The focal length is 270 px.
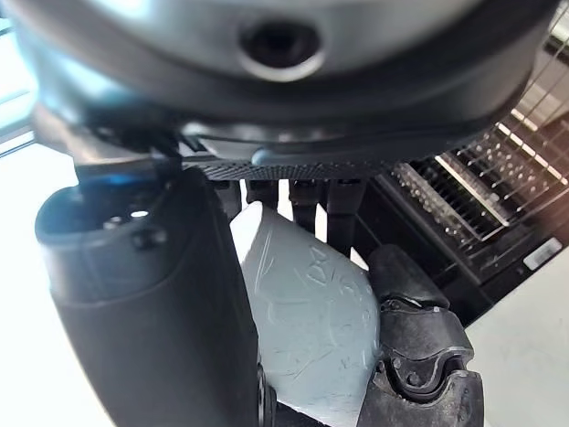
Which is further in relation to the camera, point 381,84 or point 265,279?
point 265,279

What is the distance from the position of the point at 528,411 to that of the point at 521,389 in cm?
1.8

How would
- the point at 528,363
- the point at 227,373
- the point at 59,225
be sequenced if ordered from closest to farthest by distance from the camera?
1. the point at 59,225
2. the point at 227,373
3. the point at 528,363

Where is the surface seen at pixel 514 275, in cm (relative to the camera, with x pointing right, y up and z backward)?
(24.6, -6.7, -29.1)

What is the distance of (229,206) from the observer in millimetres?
130

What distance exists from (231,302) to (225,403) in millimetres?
25

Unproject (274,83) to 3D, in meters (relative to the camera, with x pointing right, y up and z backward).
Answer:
(-0.002, 0.021, -0.045)

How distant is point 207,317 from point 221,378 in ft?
0.06

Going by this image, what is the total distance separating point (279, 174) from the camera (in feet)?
0.23

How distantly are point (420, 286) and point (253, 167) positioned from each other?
78 millimetres

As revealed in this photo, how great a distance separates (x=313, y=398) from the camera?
3.33 inches

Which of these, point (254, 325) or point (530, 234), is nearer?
point (254, 325)

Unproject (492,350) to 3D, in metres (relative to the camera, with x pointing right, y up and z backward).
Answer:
(0.198, -0.130, -0.256)

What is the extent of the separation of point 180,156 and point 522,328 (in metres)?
0.35

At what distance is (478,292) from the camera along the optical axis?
291mm

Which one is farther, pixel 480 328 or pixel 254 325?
pixel 480 328

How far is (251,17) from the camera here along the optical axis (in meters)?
0.04

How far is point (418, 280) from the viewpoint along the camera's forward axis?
10.5 centimetres

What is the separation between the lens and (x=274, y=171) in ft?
0.23

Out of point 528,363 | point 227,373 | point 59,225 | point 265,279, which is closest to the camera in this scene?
point 59,225

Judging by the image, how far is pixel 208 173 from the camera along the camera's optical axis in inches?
2.91

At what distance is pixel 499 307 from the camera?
27.6cm
